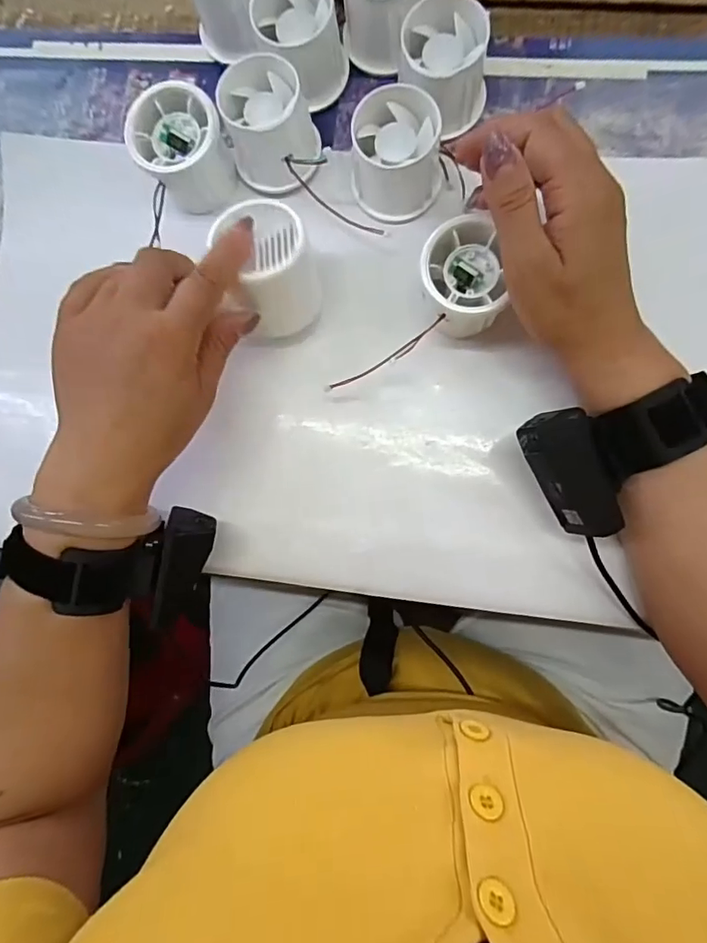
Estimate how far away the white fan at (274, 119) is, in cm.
32.5
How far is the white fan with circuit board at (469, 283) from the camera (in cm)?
30.2
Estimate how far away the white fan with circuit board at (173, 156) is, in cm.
33.1
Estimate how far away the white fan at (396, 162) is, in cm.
31.3
